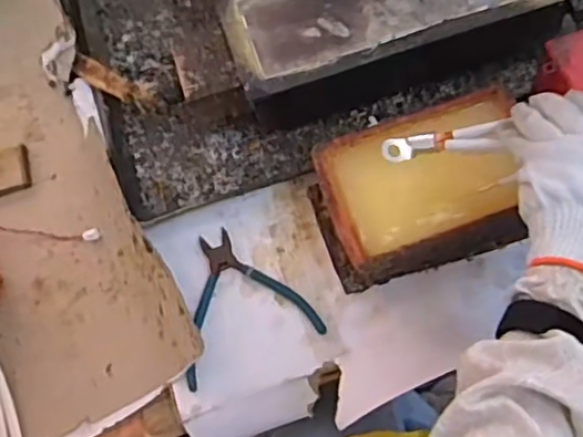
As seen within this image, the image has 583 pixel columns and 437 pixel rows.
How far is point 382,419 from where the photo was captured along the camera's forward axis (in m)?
0.665

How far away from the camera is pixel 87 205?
0.725 m

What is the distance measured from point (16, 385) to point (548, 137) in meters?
0.539

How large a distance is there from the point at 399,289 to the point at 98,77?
0.392 m

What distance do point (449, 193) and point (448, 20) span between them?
17.8 cm

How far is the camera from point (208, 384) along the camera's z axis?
614mm

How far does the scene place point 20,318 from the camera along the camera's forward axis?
709 mm

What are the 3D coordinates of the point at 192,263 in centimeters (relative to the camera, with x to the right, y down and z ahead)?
(-9.3, 4.3, 66.5)

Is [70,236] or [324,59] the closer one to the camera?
[324,59]

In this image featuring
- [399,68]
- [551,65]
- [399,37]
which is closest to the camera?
[551,65]

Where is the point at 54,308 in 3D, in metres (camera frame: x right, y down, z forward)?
(-0.229, 0.087, 0.702)

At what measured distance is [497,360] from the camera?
37.7cm

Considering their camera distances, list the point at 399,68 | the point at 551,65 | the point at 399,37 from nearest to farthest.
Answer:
the point at 551,65, the point at 399,37, the point at 399,68

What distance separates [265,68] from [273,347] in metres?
0.266

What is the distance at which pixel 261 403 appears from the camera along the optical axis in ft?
2.004

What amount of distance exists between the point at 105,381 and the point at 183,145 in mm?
245

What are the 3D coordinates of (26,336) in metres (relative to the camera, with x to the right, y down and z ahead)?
(-0.254, 0.114, 0.700)

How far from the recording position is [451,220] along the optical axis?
570mm

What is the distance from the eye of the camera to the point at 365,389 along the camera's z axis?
1.933 feet

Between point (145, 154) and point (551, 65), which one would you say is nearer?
point (551, 65)

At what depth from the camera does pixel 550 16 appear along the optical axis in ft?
2.126

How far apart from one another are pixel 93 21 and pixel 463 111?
46.0 centimetres

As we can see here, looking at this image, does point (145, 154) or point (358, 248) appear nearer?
point (358, 248)
